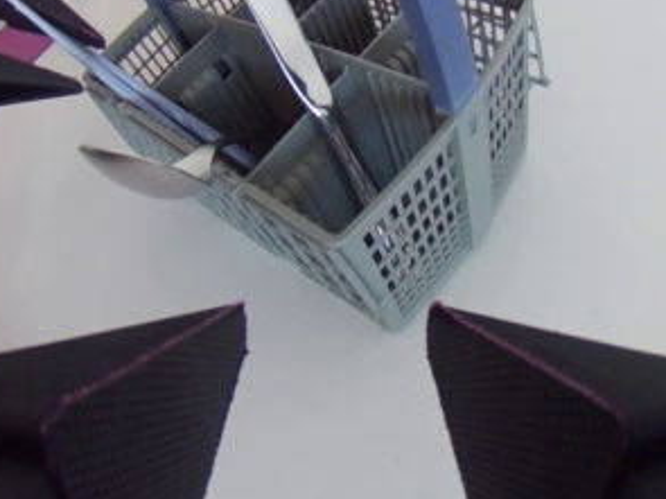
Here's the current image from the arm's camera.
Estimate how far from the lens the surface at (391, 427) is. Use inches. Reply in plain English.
The z-distance from the camera to the surface at (391, 427) is 9.9 in.
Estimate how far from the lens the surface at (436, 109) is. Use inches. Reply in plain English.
The z-distance from the camera to the surface at (436, 109) is 7.4 in.
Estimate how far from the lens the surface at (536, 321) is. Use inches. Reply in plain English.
The z-distance from the camera to the surface at (536, 321) is 9.9 in.
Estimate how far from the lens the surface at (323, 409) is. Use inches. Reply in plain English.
The z-distance from the camera to the surface at (323, 409) is 10.5 in.
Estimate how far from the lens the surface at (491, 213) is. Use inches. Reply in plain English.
The z-distance from the camera to the surface at (491, 213) is 10.6 in.
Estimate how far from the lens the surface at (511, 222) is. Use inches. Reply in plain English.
The z-distance from the camera to the surface at (511, 222) is 11.1 in.
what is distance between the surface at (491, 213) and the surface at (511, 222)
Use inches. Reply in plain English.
A straight line from the surface at (491, 213) to the surface at (511, 222) would be 0.8 in long.
